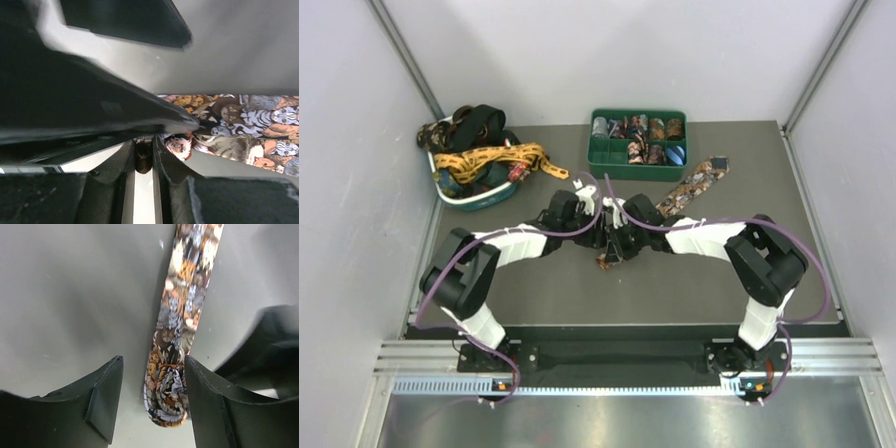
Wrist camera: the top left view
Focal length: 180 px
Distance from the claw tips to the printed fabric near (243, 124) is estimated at 7.3 centimeters.
